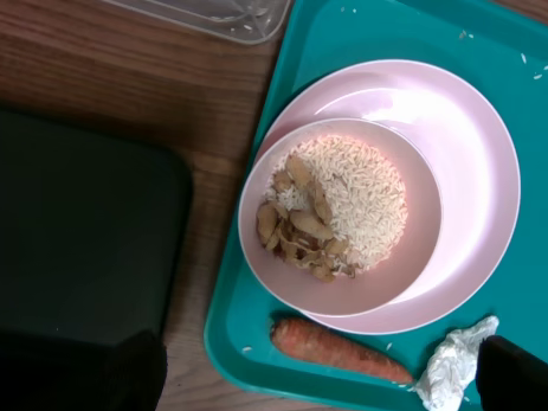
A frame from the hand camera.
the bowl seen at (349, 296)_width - 12cm.
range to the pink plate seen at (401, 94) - 25cm.
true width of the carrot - 2cm.
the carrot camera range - 27cm.
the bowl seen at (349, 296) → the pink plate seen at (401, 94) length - 14cm.
